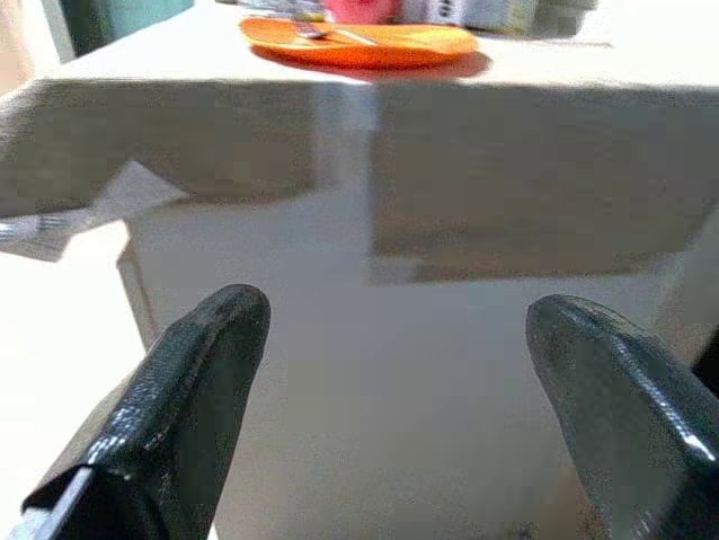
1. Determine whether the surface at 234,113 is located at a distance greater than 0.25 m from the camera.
yes
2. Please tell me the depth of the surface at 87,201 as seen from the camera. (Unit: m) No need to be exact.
roughly 0.35 m
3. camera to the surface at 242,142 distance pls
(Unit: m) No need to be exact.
roughly 0.35 m
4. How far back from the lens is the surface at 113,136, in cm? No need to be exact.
roughly 32 cm
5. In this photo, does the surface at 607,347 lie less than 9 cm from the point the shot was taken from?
yes
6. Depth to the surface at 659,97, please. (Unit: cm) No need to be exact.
roughly 37 cm
